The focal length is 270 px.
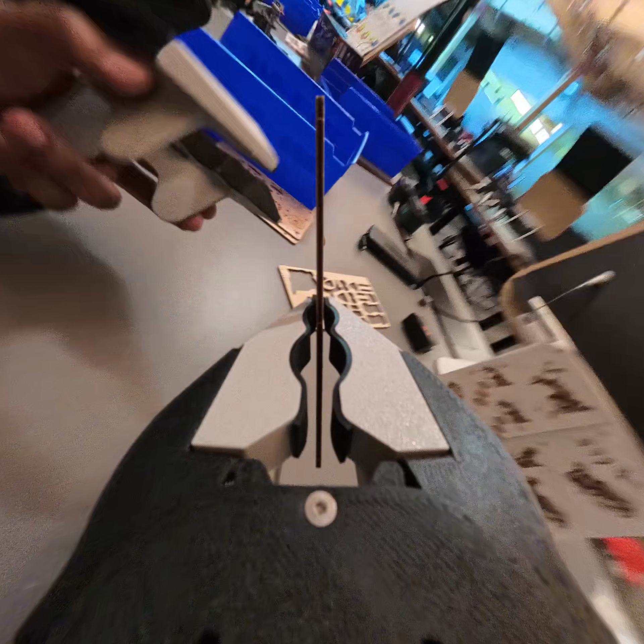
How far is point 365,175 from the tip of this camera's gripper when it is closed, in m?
0.686

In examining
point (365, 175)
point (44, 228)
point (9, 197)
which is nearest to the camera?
point (9, 197)

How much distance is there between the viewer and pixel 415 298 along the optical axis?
0.507m

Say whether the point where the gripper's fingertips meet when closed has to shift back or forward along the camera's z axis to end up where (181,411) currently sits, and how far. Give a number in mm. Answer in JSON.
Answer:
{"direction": "back", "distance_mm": 80}

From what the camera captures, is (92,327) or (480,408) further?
(480,408)

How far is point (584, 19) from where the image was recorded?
423.9 centimetres

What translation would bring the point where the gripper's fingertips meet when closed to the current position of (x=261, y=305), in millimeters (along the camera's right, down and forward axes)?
(-64, -3, 131)

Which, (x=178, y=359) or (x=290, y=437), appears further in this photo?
(x=178, y=359)

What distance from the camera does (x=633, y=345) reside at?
0.913 ft

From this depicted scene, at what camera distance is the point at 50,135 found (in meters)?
0.135

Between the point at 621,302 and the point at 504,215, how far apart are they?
72.48 inches

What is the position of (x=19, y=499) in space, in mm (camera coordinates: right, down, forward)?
(-147, 86, 131)

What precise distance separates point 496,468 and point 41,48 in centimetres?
22.9

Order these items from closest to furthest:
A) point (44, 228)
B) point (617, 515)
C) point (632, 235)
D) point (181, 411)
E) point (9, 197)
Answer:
point (181, 411) → point (9, 197) → point (44, 228) → point (617, 515) → point (632, 235)

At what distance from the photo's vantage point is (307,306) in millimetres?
121

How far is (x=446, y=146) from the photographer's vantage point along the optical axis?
81.70 inches

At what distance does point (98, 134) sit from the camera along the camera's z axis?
13.7 centimetres

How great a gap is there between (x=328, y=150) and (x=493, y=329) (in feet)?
9.746

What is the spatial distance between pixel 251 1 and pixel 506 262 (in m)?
1.629

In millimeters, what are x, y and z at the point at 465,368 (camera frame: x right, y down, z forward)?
(171, 55, 322)

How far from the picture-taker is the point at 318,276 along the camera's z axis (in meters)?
0.119

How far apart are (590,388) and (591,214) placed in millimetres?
6718

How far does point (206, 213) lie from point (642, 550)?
444 millimetres

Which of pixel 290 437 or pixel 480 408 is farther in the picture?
pixel 480 408

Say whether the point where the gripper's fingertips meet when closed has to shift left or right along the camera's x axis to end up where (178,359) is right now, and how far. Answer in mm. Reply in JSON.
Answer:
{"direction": "left", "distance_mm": 110}

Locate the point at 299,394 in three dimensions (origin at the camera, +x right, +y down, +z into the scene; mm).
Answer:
(-7, 21, 77)

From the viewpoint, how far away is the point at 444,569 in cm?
4.3
